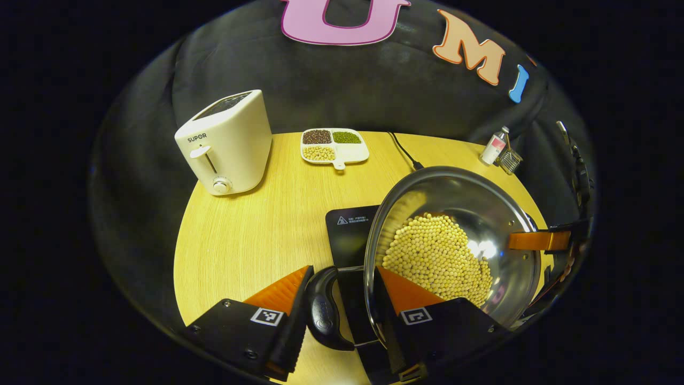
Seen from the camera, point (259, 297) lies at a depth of 8 centimeters.
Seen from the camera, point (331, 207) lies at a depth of 28 centimeters.
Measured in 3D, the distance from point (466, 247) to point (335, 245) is 18 centimeters.
